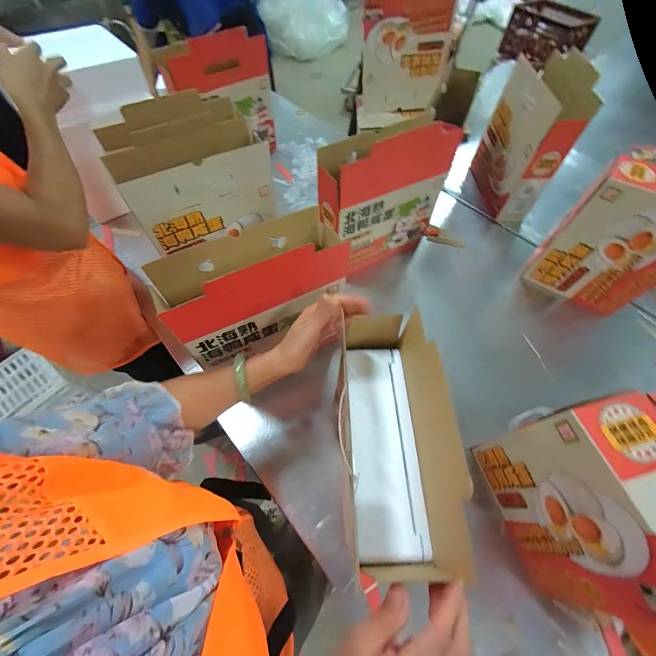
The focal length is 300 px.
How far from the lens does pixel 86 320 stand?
0.580m

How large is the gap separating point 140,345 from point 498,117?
1.111 m

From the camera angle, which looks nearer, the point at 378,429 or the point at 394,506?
the point at 394,506

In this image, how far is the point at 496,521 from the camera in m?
0.520

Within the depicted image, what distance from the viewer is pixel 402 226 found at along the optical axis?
73.1 cm

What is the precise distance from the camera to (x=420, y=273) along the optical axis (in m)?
0.781

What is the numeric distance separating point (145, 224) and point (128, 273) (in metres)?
0.260

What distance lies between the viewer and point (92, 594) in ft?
0.562

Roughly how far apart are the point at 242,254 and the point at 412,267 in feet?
1.594

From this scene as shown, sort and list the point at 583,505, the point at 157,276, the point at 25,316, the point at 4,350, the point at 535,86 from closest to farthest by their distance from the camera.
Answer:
the point at 583,505
the point at 157,276
the point at 25,316
the point at 535,86
the point at 4,350

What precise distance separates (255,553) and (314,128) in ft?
3.954

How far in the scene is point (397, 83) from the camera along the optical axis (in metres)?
1.058

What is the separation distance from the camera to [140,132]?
0.535 metres

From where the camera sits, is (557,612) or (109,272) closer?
(557,612)

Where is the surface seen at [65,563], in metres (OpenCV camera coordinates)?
(-0.153, 0.138, 0.169)

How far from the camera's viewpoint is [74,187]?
48.0cm

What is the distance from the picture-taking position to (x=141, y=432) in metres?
0.324

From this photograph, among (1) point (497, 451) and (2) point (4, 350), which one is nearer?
(1) point (497, 451)

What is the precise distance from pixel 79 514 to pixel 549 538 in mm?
542

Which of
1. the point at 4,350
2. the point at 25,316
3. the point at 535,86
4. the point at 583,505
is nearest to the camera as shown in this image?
the point at 583,505

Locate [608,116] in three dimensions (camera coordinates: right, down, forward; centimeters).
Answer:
(149.7, -112.2, 163.1)

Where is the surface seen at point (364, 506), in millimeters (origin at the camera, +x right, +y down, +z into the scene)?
(43, 208, 342)

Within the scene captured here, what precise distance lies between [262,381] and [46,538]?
25.5cm
